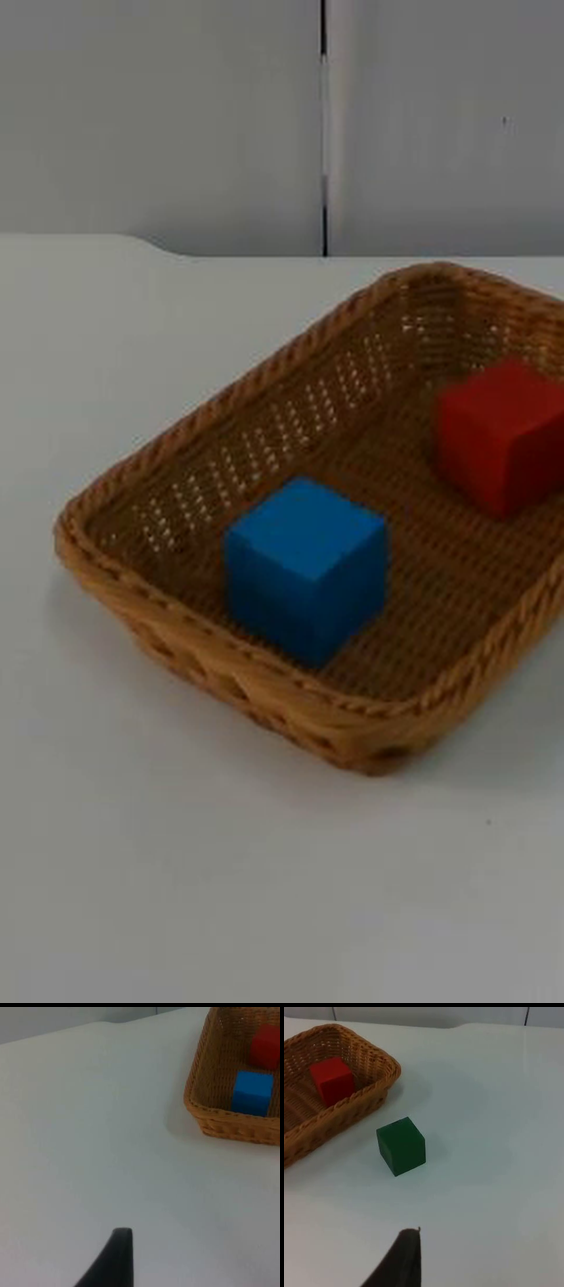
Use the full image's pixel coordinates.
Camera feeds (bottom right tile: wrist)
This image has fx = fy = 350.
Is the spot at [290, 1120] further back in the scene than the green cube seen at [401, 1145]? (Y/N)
Y
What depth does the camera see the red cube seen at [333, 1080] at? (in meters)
The red cube seen at [333, 1080] sits about 0.52 meters away.
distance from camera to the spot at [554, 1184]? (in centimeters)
Somewhere near 46 centimeters.
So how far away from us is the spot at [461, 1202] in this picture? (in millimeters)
Estimated at 447 millimeters.
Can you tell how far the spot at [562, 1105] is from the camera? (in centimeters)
I'd estimate 56 centimeters.
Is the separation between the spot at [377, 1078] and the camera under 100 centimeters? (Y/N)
Y
